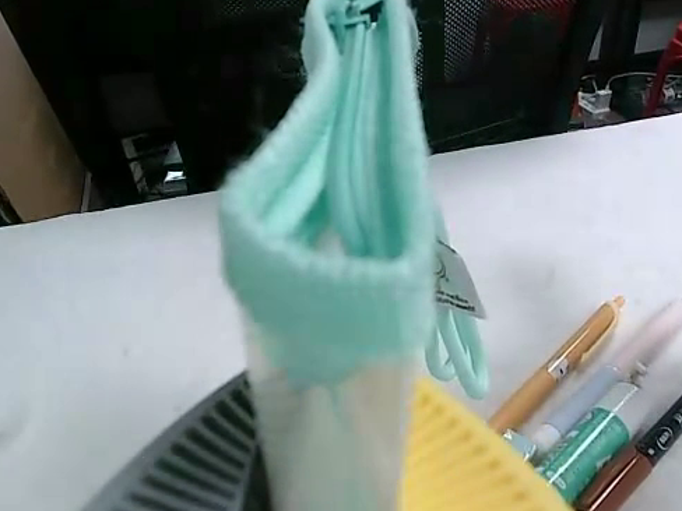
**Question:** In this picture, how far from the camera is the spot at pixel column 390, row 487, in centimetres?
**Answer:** 10.2 centimetres

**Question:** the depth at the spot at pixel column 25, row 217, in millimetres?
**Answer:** 1014 millimetres

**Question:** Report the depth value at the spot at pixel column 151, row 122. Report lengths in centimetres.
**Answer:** 171.8 centimetres

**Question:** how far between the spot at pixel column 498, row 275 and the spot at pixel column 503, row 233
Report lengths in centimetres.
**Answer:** 4.5 centimetres

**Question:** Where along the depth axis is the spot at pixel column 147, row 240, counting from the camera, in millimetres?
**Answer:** 445 millimetres

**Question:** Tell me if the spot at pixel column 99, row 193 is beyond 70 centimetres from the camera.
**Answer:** yes

